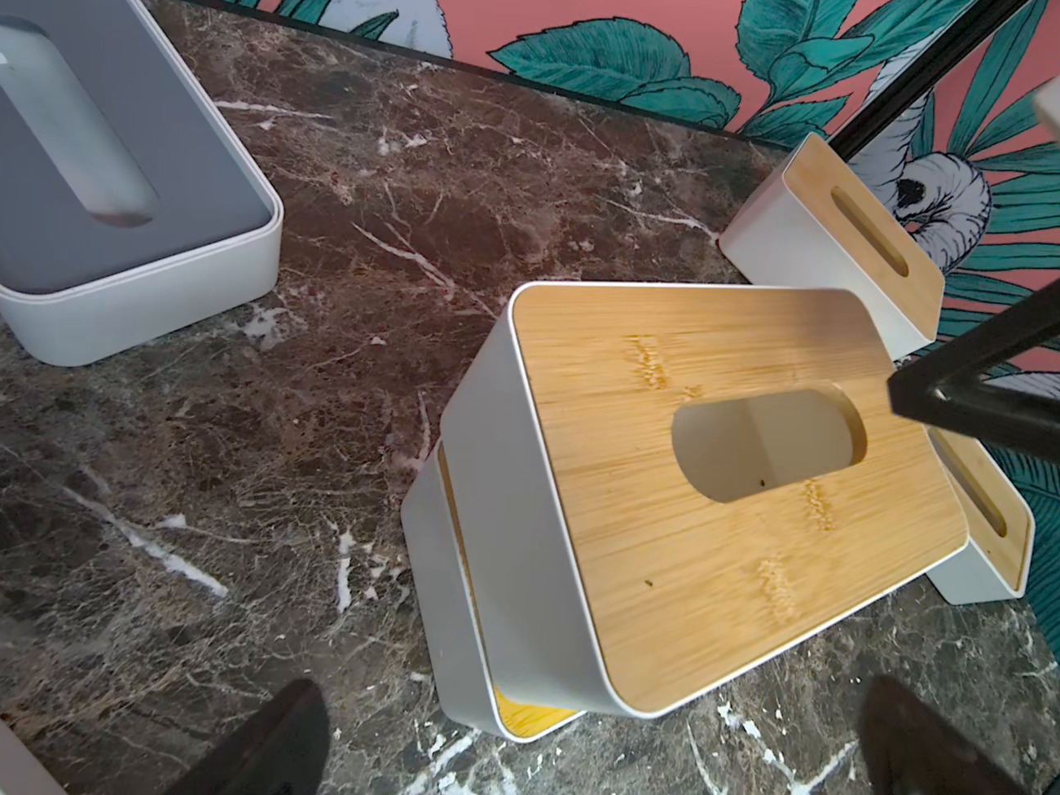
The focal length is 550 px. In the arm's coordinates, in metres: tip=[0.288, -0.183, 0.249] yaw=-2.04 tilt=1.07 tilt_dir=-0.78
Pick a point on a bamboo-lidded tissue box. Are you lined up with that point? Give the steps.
Bamboo-lidded tissue box: at (679, 489)
Where the gripper would land if lowered straight down: (358, 721)
Gap right in the image ≈ 0.057 m
Gap up in the image ≈ 0.060 m
Image right, in the arm's axes = (cos(yaw), sin(yaw)) = (cos(-2.04), sin(-2.04)) = (-0.452, -0.892)
Image up, in the arm's axes = (-sin(yaw), cos(yaw)) = (0.892, -0.452)
Move = gap right × image right + gap up × image up = 0.057 × (-0.452, -0.892) + 0.060 × (0.892, -0.452) = (0.028, -0.078) m
Goal = tip + move = (0.288, -0.183) + (0.028, -0.078) = (0.316, -0.261) m
Length of the move = √(0.028² + (-0.078)²) = 0.083 m
Lined up (within 0.02 m)? 0.083 ≥ 0.02, so no
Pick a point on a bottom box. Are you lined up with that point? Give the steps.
Bottom box: at (473, 703)
Where the gripper would land if lowered straight down: (358, 721)
Gap right in the image ≈ 0.035 m
Gap up in the image ≈ 0.006 m
Image right, in the arm's axes = (cos(yaw), sin(yaw)) = (cos(-2.04), sin(-2.04)) = (-0.452, -0.892)
Image up, in the arm's axes = (-sin(yaw), cos(yaw)) = (0.892, -0.452)
Move = gap right × image right + gap up × image up = 0.035 × (-0.452, -0.892) + 0.006 × (0.892, -0.452) = (-0.010, -0.034) m
Goal = tip + move = (0.288, -0.183) + (-0.010, -0.034) = (0.278, -0.217) m
Length of the move = √((-0.010)² + (-0.034)²) = 0.035 m
Lined up (within 0.02 m)? 0.035 ≥ 0.02, so no
